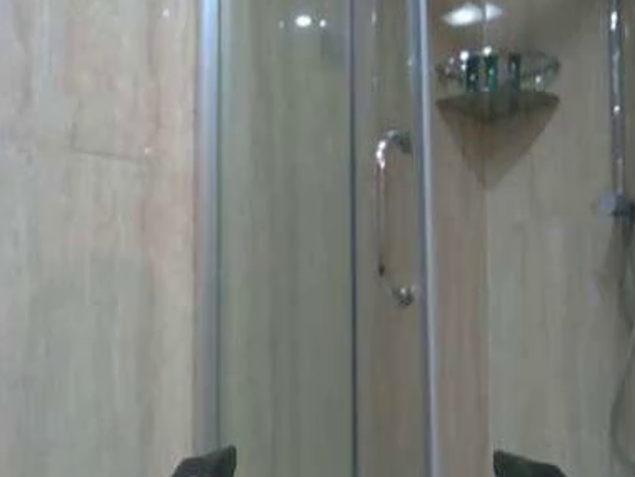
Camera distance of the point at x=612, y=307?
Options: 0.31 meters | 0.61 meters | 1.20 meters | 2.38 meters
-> 1.20 meters
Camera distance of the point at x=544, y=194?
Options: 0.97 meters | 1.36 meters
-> 1.36 meters
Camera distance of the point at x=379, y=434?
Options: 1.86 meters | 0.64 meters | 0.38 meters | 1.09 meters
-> 0.64 meters
